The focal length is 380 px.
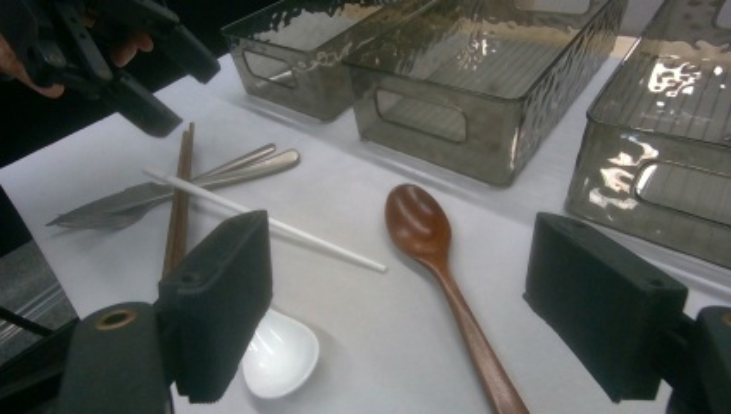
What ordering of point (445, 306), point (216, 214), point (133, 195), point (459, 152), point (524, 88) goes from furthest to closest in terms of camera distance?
point (524, 88)
point (133, 195)
point (216, 214)
point (459, 152)
point (445, 306)

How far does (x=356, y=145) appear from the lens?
1.155 ft

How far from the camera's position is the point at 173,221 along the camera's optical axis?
11.86 inches

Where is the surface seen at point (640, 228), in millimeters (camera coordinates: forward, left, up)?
(227, -168, -13)

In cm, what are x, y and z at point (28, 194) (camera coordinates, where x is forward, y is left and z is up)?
(38.6, 34.9, 1.4)

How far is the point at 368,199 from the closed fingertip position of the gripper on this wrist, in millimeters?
189

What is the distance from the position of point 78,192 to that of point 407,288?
0.349m

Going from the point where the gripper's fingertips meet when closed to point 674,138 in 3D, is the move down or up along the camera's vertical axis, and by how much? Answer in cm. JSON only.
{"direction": "up", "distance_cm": 4.0}

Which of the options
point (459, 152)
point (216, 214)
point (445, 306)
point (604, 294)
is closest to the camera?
point (604, 294)

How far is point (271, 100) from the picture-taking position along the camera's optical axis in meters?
0.432

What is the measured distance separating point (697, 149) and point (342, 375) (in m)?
0.213

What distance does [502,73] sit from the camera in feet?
1.302

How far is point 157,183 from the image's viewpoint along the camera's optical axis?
0.349m

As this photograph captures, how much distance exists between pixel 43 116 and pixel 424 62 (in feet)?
2.452

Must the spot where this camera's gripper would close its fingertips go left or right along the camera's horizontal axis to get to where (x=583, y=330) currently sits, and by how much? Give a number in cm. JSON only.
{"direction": "right", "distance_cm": 3.8}

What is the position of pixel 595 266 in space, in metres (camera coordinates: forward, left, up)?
(0.076, -0.047, -0.012)

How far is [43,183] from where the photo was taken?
395mm

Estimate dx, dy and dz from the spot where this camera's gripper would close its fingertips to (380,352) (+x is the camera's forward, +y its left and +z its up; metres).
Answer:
(0.100, 0.000, -0.076)

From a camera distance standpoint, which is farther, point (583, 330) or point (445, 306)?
point (445, 306)

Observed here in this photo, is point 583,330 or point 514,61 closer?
point 583,330

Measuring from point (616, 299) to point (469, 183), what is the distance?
0.228 m

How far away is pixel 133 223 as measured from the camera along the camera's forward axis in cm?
32.7

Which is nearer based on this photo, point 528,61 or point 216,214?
point 216,214

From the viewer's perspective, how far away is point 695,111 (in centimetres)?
31.4

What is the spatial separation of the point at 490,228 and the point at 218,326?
225 mm

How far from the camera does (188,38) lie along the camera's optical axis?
0.932 feet

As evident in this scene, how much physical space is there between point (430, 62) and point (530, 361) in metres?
0.319
